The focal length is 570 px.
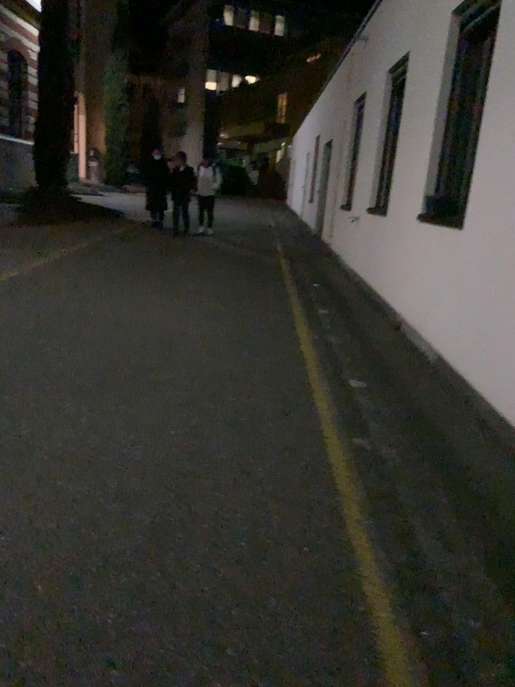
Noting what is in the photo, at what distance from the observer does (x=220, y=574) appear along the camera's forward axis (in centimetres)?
204

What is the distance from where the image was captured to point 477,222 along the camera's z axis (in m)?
3.89

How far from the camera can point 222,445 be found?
3006 mm

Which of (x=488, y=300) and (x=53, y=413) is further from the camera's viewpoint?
(x=488, y=300)

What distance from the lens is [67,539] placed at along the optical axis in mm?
2135

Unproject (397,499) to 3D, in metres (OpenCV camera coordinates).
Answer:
(0.65, 0.75, 2.62)

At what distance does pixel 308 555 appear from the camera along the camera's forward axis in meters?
2.19

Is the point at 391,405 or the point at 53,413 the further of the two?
the point at 391,405

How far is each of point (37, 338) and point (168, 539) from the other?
2629 millimetres

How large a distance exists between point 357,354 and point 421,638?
116 inches

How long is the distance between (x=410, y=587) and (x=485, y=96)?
3.28 meters

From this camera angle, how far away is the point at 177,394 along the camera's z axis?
142 inches

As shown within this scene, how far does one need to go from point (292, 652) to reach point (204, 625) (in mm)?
289

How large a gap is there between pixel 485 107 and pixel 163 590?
3613mm

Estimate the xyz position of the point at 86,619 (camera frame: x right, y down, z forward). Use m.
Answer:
(-0.53, 0.88, 1.78)

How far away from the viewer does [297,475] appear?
2781 mm

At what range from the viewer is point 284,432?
3.23 meters

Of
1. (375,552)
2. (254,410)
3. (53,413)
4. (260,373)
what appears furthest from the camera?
(260,373)

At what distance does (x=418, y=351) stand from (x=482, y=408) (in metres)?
1.26

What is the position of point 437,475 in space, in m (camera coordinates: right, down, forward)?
(0.89, 0.68, 2.81)

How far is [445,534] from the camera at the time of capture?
2350 mm

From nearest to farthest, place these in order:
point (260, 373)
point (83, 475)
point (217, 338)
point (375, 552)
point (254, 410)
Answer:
point (375, 552), point (83, 475), point (254, 410), point (260, 373), point (217, 338)
